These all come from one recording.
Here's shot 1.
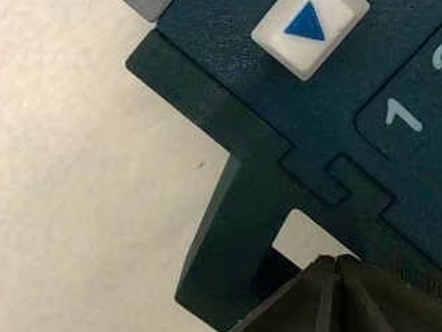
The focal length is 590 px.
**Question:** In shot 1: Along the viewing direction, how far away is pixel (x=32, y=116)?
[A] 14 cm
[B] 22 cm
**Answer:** [B]

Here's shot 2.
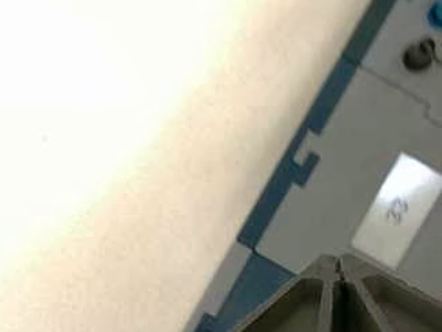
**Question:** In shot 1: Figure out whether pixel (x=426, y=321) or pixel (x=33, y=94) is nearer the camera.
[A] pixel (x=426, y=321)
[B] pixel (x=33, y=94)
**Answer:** [A]

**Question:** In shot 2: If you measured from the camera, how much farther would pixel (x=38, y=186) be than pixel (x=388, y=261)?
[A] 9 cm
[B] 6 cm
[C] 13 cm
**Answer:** [C]

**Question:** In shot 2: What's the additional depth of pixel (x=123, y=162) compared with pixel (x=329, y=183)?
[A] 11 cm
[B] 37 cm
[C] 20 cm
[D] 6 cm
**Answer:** [A]

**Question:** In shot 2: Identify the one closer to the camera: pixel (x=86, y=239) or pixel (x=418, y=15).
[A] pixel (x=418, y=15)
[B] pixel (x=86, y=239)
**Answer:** [A]

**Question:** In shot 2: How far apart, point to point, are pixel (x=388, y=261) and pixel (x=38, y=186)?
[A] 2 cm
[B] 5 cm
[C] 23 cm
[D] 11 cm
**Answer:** [C]

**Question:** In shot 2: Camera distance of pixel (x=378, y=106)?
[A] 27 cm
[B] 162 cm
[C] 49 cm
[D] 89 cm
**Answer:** [A]

